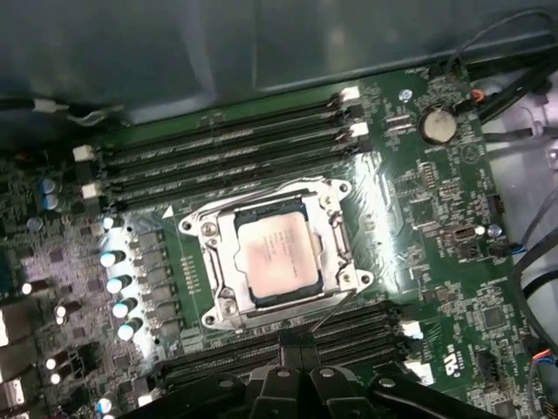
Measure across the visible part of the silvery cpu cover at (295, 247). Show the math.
Physical size ≈ 8.2 cm
Endpoints: (206, 271), (345, 234)
Apparent size = √((345 - 206)² + (271 - 234)²) = 144 px
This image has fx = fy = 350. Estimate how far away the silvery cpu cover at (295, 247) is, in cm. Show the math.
Distance from the camera = focal length · physical size / apparent size = 350 · 8.2 / 144 = 19.9 cm
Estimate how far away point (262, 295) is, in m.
0.19
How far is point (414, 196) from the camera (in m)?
0.21
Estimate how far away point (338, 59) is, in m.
0.18
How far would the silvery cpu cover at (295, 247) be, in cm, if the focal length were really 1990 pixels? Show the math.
Distance from the camera = focal length · physical size / apparent size = 1990 · 8.2 / 144 = 113.3 cm
